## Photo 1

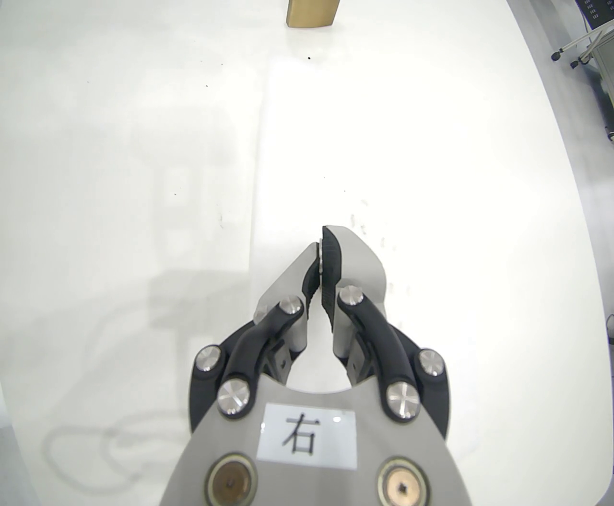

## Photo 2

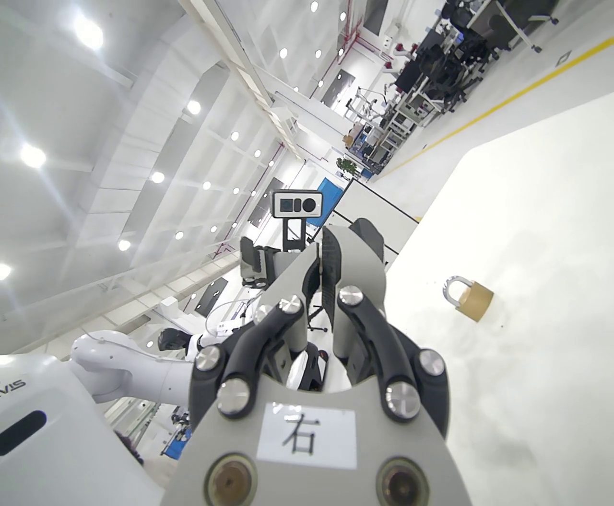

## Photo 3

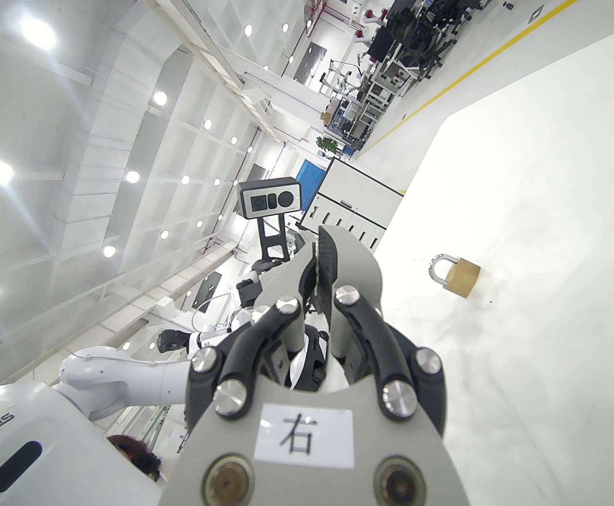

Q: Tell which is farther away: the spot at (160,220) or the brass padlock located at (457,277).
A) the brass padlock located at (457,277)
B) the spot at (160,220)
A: B
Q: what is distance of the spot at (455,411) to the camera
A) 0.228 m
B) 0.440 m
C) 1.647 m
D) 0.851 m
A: A
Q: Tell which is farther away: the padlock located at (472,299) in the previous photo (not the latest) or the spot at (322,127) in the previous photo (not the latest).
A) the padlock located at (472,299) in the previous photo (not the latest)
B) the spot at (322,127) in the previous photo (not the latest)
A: B
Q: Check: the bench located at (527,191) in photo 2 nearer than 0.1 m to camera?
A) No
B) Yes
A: A
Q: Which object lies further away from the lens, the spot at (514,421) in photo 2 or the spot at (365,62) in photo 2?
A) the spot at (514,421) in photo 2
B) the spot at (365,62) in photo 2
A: B
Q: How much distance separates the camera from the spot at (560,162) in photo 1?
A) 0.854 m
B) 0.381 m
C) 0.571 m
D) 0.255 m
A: D
